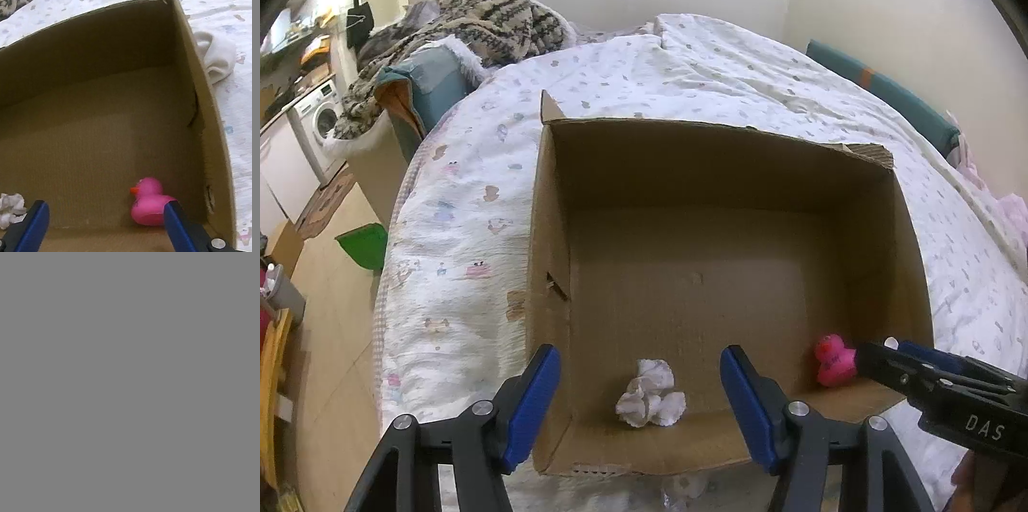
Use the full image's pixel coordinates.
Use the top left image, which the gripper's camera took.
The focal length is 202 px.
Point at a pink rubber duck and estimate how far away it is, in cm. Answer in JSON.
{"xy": [150, 202], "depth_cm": 16.4}
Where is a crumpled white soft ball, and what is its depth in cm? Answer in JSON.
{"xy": [6, 208], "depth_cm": 21.0}
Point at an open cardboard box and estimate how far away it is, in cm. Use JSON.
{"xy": [77, 34], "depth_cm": 15.1}
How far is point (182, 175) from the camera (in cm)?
19.2
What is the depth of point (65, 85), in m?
0.24
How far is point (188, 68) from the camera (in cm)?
14.2
